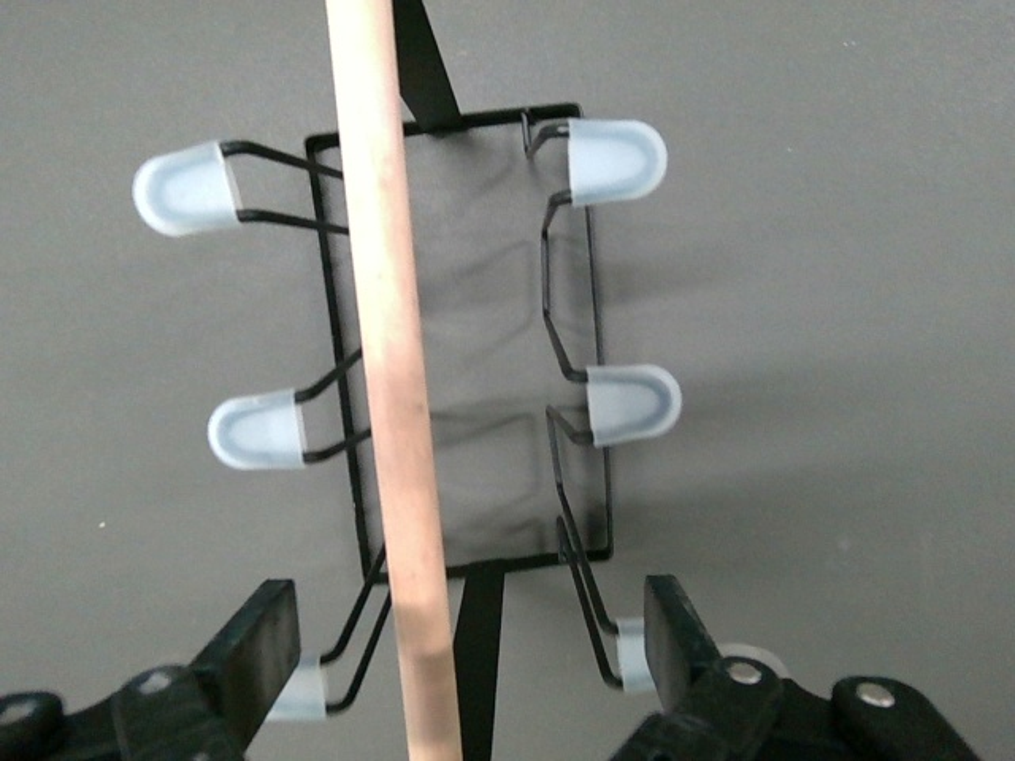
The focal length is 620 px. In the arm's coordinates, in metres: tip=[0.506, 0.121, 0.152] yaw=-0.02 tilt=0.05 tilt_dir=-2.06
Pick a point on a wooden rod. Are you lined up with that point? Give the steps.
Wooden rod: at (397, 397)
Spot straight below the gripper: (498, 469)
Gap right in the picture ≈ -0.013 m
Gap up in the picture ≈ 0.064 m
Picture right, in the arm's axes = (cos(yaw), sin(yaw)) = (cos(-0.02), sin(-0.02)) = (1.000, -0.020)
Picture up, in the arm's axes = (-sin(yaw), cos(yaw)) = (0.020, 1.000)
Move = gap right × picture right + gap up × picture up = -0.013 × (1.000, -0.020) + 0.064 × (0.020, 1.000) = (-0.012, 0.064) m
New position = tip + move = (0.506, 0.121) + (-0.012, 0.064) = (0.494, 0.185) m
Distance to move = √((-0.012)² + 0.064²) = 0.065 m
Lined up (within 0.02 m)? 0.065 ≥ 0.02, so no
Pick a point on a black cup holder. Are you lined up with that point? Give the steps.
Black cup holder: at (460, 347)
Spot straight below the gripper: (498, 469)
Gap right in the picture ≈ -0.017 m
Gap up in the picture ≈ 0.064 m
Picture right, in the arm's axes = (cos(yaw), sin(yaw)) = (cos(-0.02), sin(-0.02)) = (1.000, -0.020)
Picture up, in the arm's axes = (-sin(yaw), cos(yaw)) = (0.020, 1.000)
Move = gap right × picture right + gap up × picture up = -0.017 × (1.000, -0.020) + 0.064 × (0.020, 1.000) = (-0.016, 0.064) m
New position = tip + move = (0.506, 0.121) + (-0.016, 0.064) = (0.490, 0.185) m
Distance to move = √((-0.016)² + 0.064²) = 0.066 m
Lined up (within 0.02 m)? 0.066 ≥ 0.02, so no
